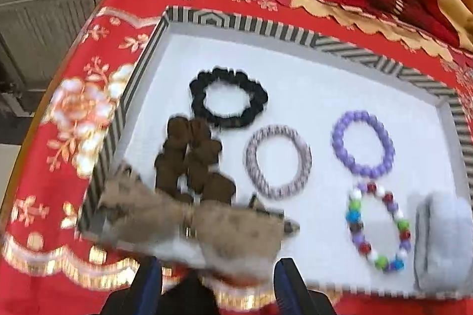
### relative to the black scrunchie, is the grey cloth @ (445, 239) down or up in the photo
down

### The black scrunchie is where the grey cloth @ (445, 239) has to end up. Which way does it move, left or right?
left

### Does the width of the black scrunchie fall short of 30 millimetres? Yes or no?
No

